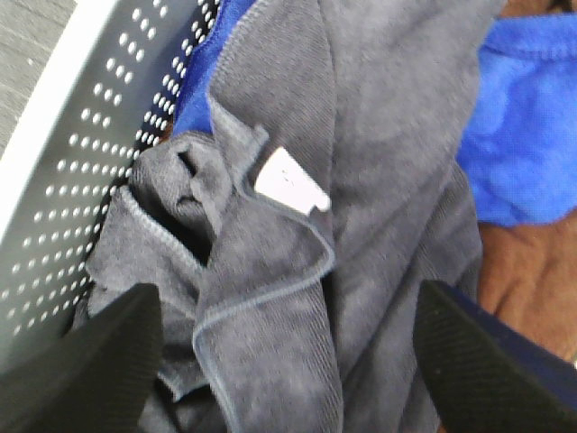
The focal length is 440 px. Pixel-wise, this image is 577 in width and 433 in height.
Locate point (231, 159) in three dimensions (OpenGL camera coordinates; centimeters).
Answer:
(-2.1, 1.4, -17.1)

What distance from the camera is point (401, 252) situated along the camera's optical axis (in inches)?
8.69

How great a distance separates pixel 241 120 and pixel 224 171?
1.47 inches

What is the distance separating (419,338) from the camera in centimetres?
11.8

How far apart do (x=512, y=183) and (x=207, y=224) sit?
158mm

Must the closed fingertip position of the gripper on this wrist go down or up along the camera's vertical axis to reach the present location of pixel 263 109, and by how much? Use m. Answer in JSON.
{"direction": "up", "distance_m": 0.069}

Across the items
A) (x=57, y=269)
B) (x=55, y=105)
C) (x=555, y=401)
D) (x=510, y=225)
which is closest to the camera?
(x=555, y=401)

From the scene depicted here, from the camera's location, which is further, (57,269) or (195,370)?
(195,370)

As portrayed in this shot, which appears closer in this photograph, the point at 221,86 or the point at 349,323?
the point at 221,86

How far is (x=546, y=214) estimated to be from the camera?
236 millimetres

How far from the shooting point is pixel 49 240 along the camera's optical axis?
0.179 metres

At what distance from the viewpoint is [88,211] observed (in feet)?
0.662

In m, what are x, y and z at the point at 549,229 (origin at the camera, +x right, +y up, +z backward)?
(0.145, -0.018, -0.248)

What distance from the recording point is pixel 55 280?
0.657 feet

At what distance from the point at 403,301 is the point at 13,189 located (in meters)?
0.171

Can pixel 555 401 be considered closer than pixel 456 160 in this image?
Yes

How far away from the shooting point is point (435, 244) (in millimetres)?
227

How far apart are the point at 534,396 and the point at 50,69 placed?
0.159m

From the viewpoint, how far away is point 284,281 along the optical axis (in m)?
0.198

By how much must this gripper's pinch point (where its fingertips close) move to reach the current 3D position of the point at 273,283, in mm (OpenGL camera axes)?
(-6, -7, -76)

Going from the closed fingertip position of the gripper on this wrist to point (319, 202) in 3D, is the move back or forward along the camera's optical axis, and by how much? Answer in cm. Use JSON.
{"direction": "forward", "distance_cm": 5.1}

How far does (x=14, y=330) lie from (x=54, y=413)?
0.142m

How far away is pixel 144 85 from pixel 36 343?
5.12 inches

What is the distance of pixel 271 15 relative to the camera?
0.202 metres

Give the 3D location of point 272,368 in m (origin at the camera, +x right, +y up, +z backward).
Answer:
(-0.006, -0.076, -0.198)

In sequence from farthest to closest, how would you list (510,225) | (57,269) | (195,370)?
(510,225) → (195,370) → (57,269)

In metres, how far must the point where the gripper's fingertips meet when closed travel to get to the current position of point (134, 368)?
0.040
